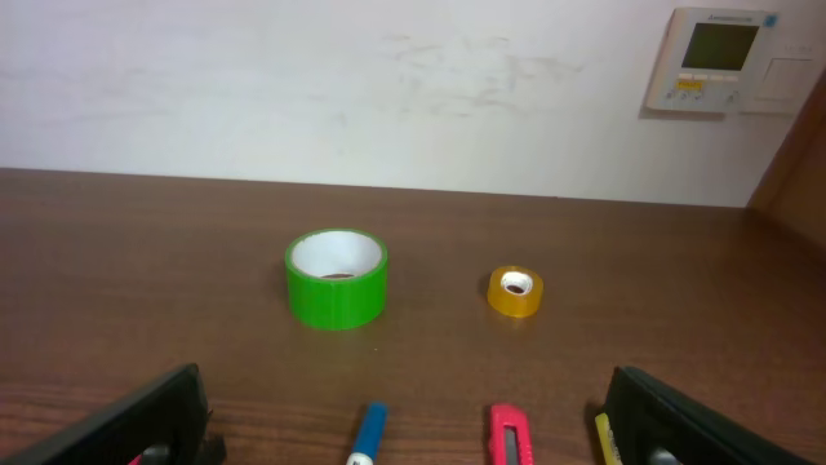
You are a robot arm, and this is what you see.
If a tool sits on the right side of the red box cutter in the camera's view and pushes it sideways, will the red box cutter move away from the gripper?
No.
If columns are counted from the image's left edge, is the yellow tape roll at column 514, row 288's column number minus the green-edged tape roll at column 333, row 257's positive or negative?
Positive.
Relative to the red box cutter, which way, left or right in the camera view, is the gripper's sideways misalignment?
Left.
Is a rightward move in the image the correct choice for getting from the green-edged tape roll at column 333, row 257 to the yellow tape roll at column 514, row 288?
Yes.
Advising a photographer using on-camera flash on two matching objects: which risks being overexposed, the green-edged tape roll at column 333, row 257 or the red box cutter?
The red box cutter.
